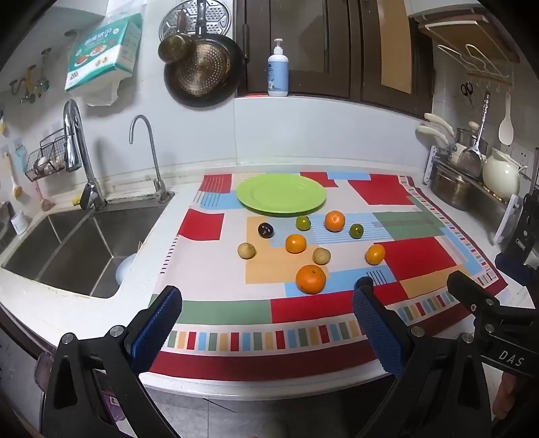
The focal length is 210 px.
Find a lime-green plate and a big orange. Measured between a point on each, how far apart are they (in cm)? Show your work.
Lime-green plate: at (279, 193), depth ~ 51.0 cm
Big orange: at (309, 277), depth ~ 25.9 cm
Offset across the image ~ 15.2 cm
Depth offset = 51.0 - 25.9 = 25.1 cm
Straight-line distance = sqrt(offset across the image**2 + depth offset**2) = sqrt(15.2**2 + 25.1**2) = 29.3 cm
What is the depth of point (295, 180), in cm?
55.9
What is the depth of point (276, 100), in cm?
49.3
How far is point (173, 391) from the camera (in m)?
0.158
